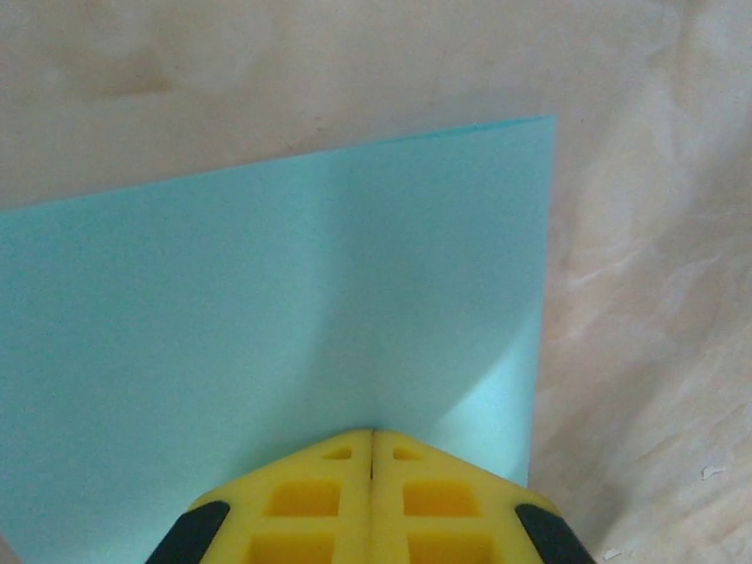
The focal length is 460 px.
(1) How far off is the thin turquoise-blue square sheet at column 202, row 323 from the fingertips in each gripper direction?
Solution: left by 2.6 cm / up by 3.6 cm / back by 0.9 cm
